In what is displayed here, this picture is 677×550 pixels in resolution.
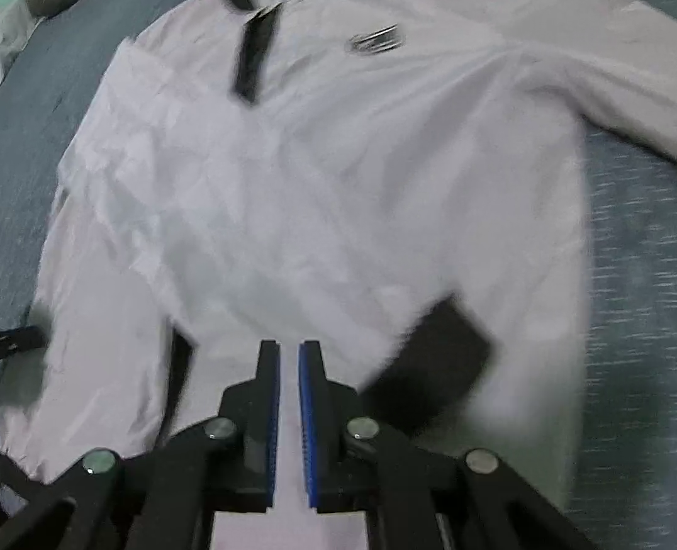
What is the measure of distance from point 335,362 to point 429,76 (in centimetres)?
20.3

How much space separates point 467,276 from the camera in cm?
20.7

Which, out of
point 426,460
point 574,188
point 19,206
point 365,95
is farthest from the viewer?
point 19,206

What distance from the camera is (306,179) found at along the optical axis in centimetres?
22.9

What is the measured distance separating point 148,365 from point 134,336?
26 mm

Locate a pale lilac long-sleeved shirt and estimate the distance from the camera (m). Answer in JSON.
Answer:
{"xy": [319, 173], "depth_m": 0.234}

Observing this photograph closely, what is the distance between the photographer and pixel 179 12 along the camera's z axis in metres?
0.377

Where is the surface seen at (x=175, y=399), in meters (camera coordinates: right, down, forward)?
(-0.098, 0.078, 0.214)

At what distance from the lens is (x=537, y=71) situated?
0.206 m

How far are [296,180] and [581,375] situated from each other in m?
0.198

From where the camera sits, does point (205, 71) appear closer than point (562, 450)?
No

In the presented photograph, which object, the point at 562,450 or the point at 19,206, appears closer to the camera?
the point at 562,450

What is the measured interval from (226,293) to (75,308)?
166mm

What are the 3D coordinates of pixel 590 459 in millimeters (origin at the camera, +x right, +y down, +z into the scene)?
(127, 91, 145)

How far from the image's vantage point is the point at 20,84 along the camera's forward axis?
1.990ft

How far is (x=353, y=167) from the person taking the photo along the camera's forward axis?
0.247 meters

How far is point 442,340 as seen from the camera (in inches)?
6.63

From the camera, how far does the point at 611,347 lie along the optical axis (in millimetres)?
171
